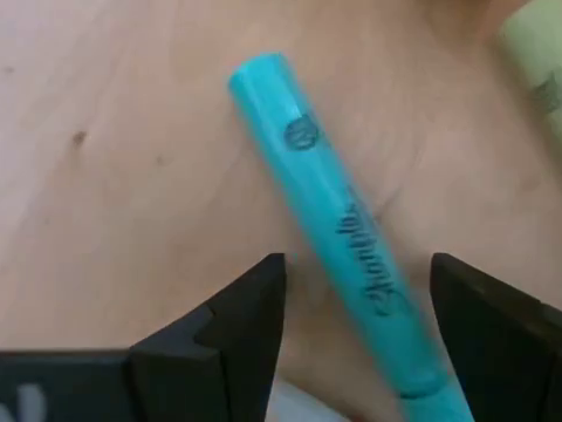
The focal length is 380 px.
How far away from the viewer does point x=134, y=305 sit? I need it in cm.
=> approx. 11.6cm
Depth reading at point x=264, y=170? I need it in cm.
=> approx. 11.4cm
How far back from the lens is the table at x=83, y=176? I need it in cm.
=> approx. 11.7cm
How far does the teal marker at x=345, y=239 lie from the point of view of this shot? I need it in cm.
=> approx. 9.3cm
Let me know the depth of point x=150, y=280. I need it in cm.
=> approx. 11.6cm
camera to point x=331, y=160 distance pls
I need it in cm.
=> approx. 9.6cm
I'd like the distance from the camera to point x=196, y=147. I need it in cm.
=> approx. 11.5cm
